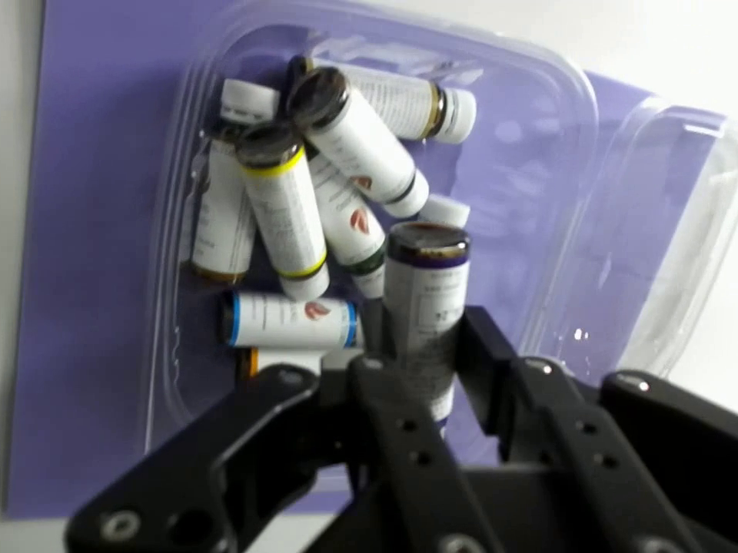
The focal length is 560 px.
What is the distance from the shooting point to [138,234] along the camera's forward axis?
9.09 inches

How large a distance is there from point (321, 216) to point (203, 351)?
89mm

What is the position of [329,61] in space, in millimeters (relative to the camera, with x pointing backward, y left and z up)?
(-225, 16, 86)

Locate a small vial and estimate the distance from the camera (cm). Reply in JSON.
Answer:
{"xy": [426, 289], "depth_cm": 15.4}

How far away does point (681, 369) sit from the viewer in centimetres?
38.4

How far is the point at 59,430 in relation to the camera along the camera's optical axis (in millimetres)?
251

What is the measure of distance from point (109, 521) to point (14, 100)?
183 mm

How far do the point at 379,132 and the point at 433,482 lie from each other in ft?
0.494

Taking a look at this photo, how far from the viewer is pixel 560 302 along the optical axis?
327 millimetres

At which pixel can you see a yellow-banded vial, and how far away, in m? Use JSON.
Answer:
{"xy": [287, 218], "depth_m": 0.210}

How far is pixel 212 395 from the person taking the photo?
0.890 feet

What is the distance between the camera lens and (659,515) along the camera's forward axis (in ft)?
0.256

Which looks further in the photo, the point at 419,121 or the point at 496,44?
the point at 496,44

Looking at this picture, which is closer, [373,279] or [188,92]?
[188,92]

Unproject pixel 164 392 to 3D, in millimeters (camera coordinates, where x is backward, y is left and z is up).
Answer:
(-262, 97, -55)

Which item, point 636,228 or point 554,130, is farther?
point 636,228

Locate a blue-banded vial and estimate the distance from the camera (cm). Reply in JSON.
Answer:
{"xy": [294, 322], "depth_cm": 24.5}

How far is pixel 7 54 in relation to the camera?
0.634 ft

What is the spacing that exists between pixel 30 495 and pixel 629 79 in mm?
353

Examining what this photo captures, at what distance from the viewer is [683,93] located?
30.2cm
